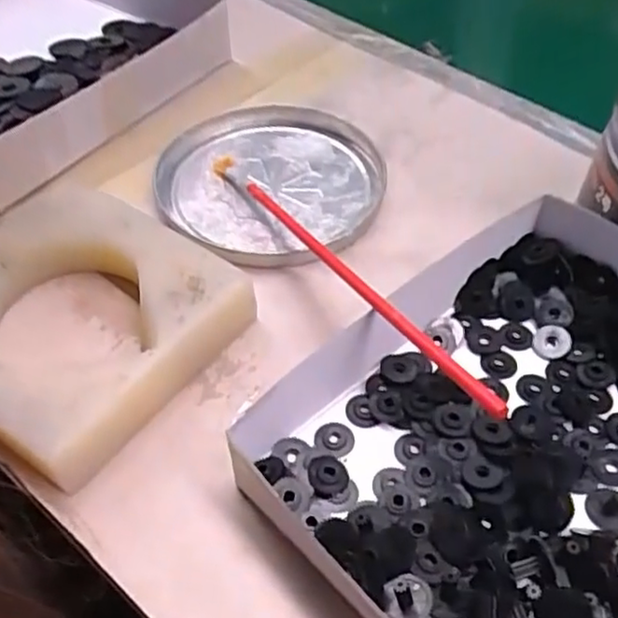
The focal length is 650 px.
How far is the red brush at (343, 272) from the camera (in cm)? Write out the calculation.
Edges: (215, 159), (506, 418)
True size parallel to the image plane ≈ 18.3 cm
Size in pixels = sqrt((506 - 215)^2 + (418 - 159)^2) = 390 px
Depth = focal length * true size / size in pixels = 650 * 18.3 / 390 = 30.5 cm
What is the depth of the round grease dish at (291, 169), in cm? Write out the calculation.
Edges: (153, 186), (385, 186)
True size parallel to the image plane ≈ 13.6 cm
Size in pixels = 385 - 153 = 232 px
Depth = focal length * true size / size in pixels = 650 * 13.6 / 232 = 38.1 cm
